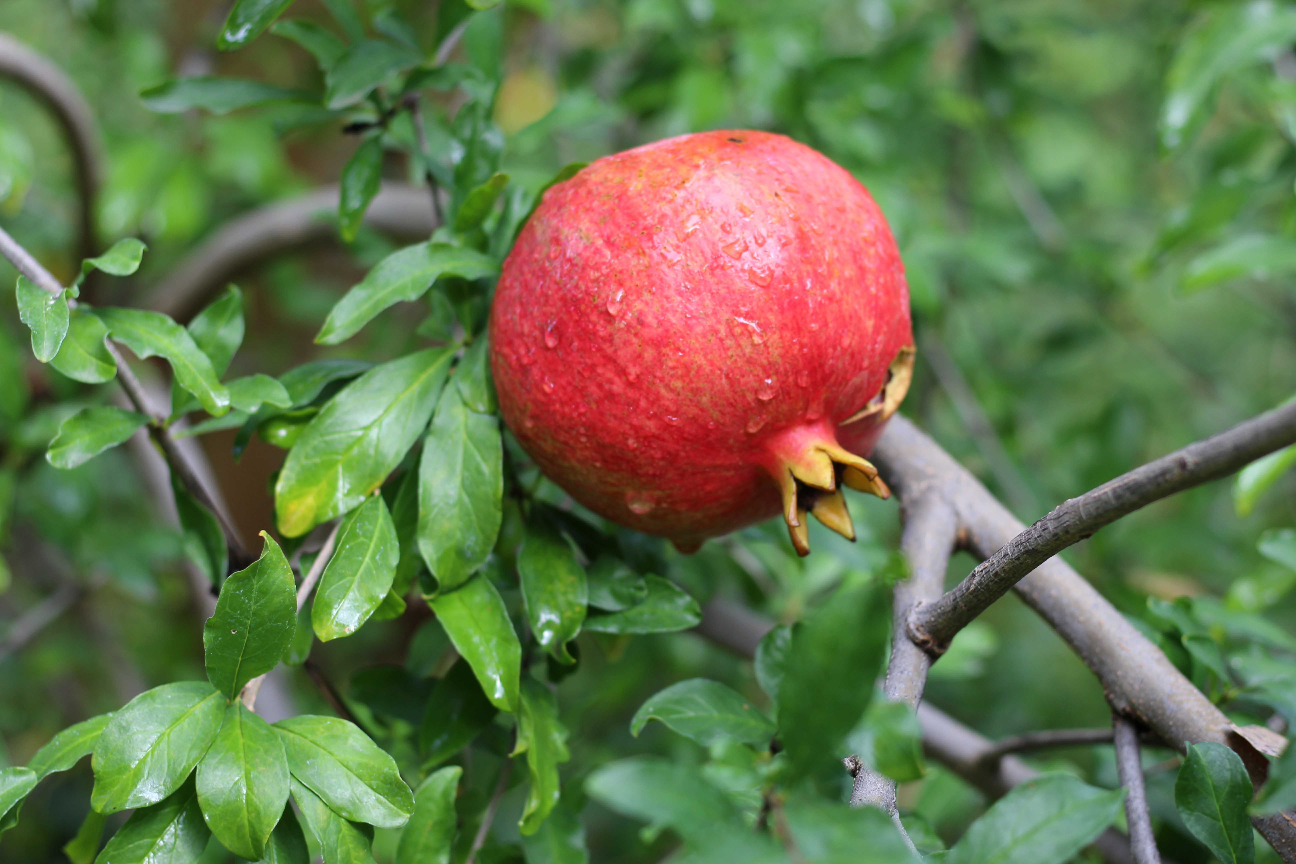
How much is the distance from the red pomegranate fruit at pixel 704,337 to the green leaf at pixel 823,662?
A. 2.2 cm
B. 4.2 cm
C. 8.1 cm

C.

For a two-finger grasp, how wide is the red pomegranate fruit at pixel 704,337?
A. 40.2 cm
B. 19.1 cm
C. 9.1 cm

C.

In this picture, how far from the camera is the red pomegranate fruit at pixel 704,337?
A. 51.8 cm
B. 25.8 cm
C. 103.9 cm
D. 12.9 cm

B.

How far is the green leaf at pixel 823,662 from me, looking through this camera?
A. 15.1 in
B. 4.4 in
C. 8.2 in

C.

